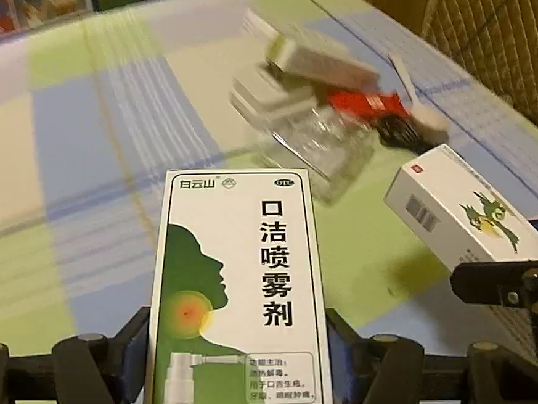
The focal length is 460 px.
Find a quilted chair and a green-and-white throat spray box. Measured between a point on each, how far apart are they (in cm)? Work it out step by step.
Quilted chair: pixel (533, 9), depth ≈ 69.1 cm
Green-and-white throat spray box: pixel (240, 292), depth ≈ 14.3 cm
Gap across the image ≈ 68.8 cm
Depth gap = 69.1 - 14.3 = 54.8 cm
Straight-line distance = √(gap across the image² + depth gap²) = √(68.8² + 54.8²) = 88.0 cm
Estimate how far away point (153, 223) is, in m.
0.324
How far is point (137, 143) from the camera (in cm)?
38.1
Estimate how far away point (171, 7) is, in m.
0.556
